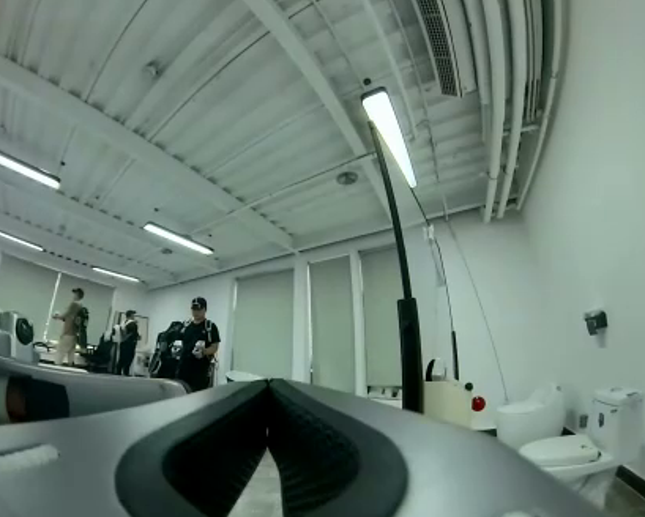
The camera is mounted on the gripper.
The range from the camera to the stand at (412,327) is 1.5 ft.
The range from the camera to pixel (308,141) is 6.6 ft.
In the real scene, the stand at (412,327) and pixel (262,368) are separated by 12.4 ft, point to point.
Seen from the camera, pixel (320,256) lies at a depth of 12.4 ft.
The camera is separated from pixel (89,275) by 13.1 ft.
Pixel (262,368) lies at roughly 12.0 ft from the camera.
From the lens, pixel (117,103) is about 4.1 ft away.
